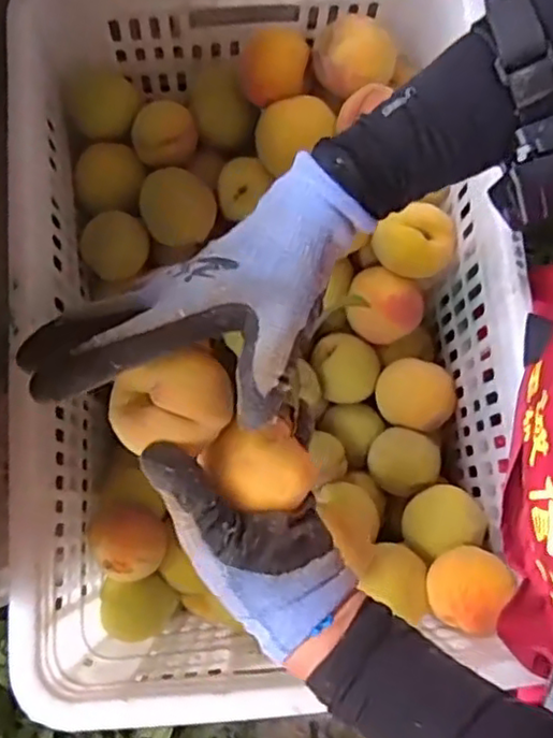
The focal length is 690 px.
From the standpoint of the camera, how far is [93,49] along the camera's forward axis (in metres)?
0.58

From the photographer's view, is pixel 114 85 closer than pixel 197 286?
No

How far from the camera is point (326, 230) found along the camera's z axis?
1.169 feet

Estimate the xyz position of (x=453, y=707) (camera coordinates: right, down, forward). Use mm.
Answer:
(86, 164, 343)

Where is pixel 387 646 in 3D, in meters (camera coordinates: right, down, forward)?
(0.057, 0.143, 0.364)

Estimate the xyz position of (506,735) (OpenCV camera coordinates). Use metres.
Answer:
(0.107, 0.171, 0.332)

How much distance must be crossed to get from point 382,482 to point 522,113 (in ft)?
1.08

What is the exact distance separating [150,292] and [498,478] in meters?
0.30

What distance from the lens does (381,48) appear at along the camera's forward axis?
561 mm

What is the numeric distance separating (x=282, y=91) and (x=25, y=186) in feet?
0.74

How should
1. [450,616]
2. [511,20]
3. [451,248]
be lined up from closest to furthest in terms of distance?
[511,20] < [450,616] < [451,248]

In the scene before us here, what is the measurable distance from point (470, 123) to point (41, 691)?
0.40 metres

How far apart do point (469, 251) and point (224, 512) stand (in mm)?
300

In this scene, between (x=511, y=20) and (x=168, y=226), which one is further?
(x=168, y=226)

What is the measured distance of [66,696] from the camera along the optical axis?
418mm

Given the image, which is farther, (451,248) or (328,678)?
(451,248)

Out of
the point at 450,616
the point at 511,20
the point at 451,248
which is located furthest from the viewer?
the point at 451,248

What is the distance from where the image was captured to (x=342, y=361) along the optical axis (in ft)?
2.01

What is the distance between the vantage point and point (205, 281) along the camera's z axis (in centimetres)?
35.3

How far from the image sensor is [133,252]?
1.955ft

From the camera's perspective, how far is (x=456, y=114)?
35.6 cm

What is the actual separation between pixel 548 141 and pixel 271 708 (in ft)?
1.17

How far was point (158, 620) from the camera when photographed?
59.1 centimetres
